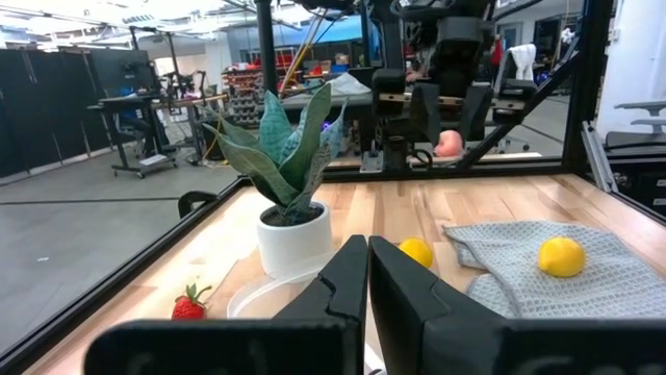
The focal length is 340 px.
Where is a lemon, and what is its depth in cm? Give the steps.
Position in the image: (560, 258)
Edge pixels: (561, 238), (561, 276)
Apparent span = 276 - 238 = 38 px
Actual span ~ 4.0 cm
Distance from the camera = focal length * actual span / apparent span = 340 * 4.0 / 38 = 35.8 cm
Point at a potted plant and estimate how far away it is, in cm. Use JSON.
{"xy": [283, 159], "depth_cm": 39.9}
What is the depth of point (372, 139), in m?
0.84
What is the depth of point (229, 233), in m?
0.53
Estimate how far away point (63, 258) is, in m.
2.15
